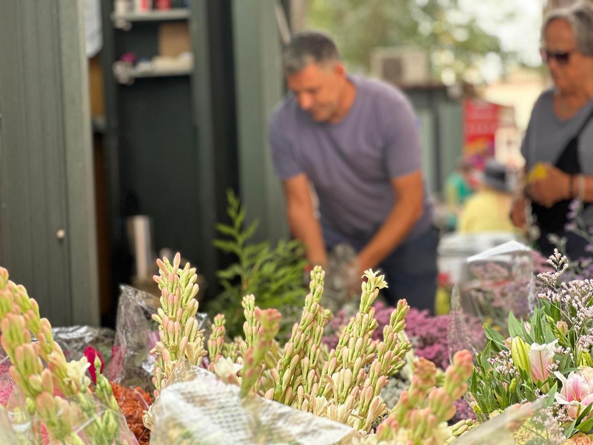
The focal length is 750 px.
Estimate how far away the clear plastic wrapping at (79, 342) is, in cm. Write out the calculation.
Opposite edges: (52, 334), (113, 342)
Real span ≈ 10.8 cm
Apparent span = √((113 - 52)² + (342 - 334)²) = 62 px
Distance from the camera = focal length × real span / apparent span = 750 × 10.8 / 62 = 130.6 cm
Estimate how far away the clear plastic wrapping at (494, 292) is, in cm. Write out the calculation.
Opposite edges: (503, 243), (503, 333)
Real span ≈ 17.2 cm
Apparent span = 333 - 243 = 90 px
Distance from the camera = focal length × real span / apparent span = 750 × 17.2 / 90 = 143.3 cm
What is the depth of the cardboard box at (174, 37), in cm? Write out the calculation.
Opposite edges: (174, 21), (174, 57)
Real span ≈ 23.6 cm
Apparent span = 57 - 21 = 36 px
Distance from the camera = focal length × real span / apparent span = 750 × 23.6 / 36 = 491.7 cm
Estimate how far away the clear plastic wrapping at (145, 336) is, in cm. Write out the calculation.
Opposite edges: (117, 303), (208, 336)
Real span ≈ 15.3 cm
Apparent span = √((208 - 117)² + (336 - 303)²) = 97 px
Distance from the camera = focal length × real span / apparent span = 750 × 15.3 / 97 = 118.3 cm
